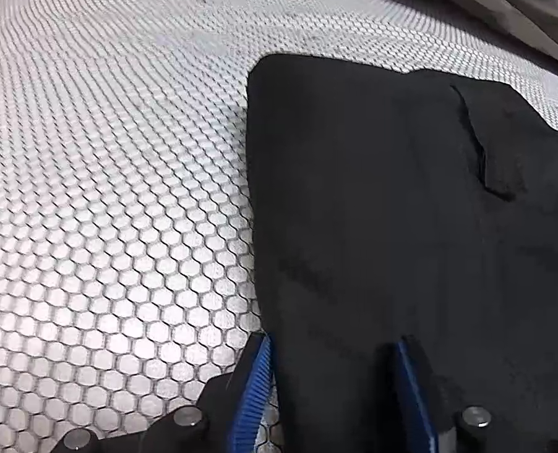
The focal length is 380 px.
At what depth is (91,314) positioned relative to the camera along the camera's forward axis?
0.578 ft

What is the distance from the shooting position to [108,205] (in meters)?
0.220

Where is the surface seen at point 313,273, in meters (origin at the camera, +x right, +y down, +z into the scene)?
(0.015, 0.021, 0.173)

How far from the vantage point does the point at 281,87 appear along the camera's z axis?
0.242 meters

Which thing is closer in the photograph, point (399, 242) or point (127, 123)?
point (399, 242)

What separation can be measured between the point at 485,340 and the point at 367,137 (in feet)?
0.439

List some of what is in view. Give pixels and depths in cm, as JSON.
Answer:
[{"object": "honeycomb-patterned mattress", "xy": [36, 196], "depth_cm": 21.7}]

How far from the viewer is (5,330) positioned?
162mm

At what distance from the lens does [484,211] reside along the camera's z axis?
0.694 ft

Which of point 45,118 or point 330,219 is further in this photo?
point 45,118

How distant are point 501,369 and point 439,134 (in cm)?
16.0

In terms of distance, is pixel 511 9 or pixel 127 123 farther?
pixel 511 9

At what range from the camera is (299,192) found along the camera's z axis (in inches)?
7.70

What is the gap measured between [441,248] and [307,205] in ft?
0.241

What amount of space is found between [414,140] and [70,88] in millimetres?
292

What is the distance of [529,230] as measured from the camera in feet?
0.687

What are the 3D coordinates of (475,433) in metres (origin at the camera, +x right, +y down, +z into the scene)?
(0.040, 0.044, 0.065)

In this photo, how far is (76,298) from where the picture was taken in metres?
0.180
